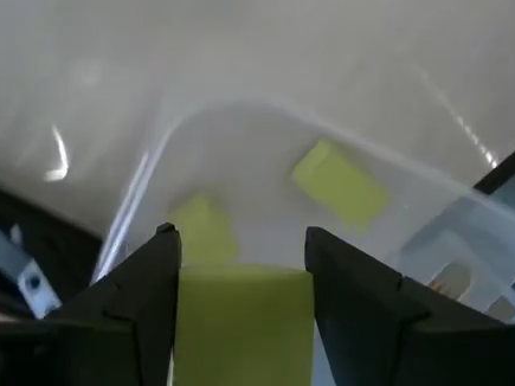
(1) Need depth of the pale lime-green block near (329,178) from the camera. Roughly is fine. Answer in a sentence.
Solution: The camera is 10 inches from the pale lime-green block near (329,178).
(2) Before I pick it up, is the pale lime-green block near (329,178) wider than 0.9 inches? Return a boolean.
Solution: true
